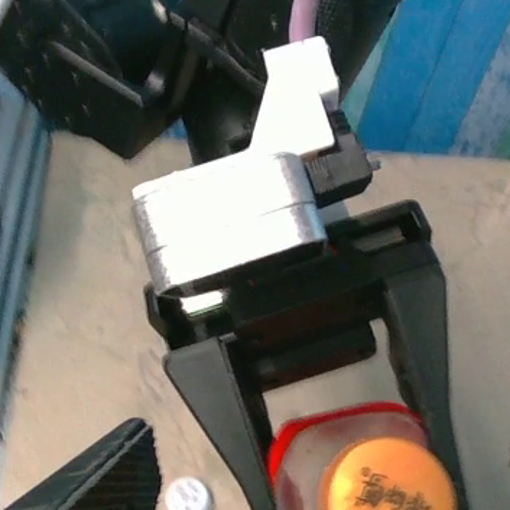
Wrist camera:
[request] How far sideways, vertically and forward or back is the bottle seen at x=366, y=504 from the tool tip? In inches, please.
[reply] right by 0.3 inches / down by 1.3 inches / forward by 0.6 inches
